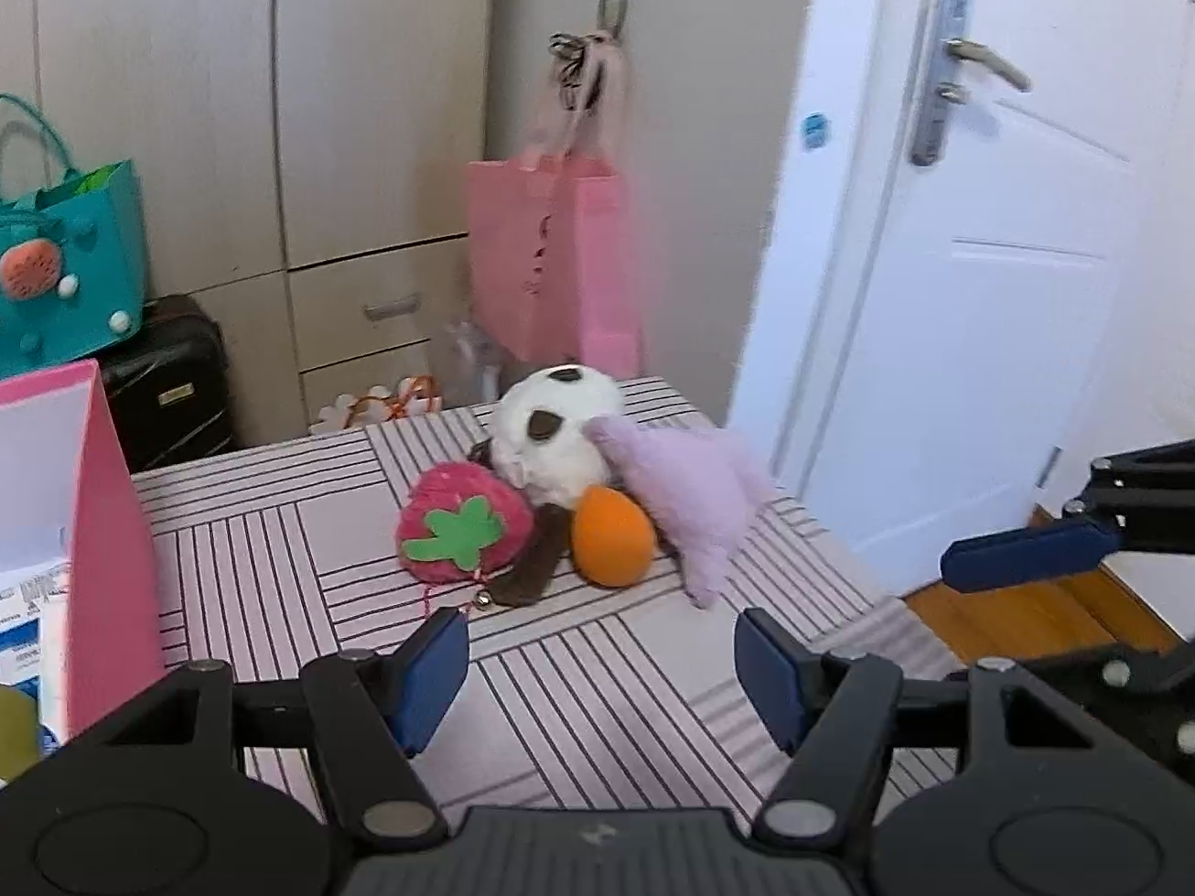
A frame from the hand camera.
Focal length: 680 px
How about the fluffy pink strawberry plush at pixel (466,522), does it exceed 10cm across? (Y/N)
N
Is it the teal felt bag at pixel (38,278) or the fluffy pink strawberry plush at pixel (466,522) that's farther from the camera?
The teal felt bag is more distant.
